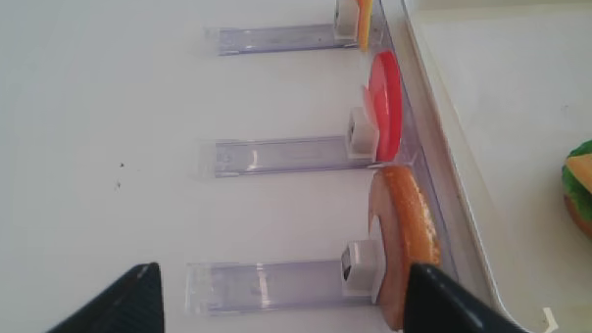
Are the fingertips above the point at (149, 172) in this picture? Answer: no
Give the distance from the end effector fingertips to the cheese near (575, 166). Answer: ~0.289 m
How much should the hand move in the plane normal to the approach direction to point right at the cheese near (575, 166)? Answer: right by 0.201 m, down by 0.046 m
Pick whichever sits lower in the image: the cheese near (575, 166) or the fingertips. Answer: the fingertips
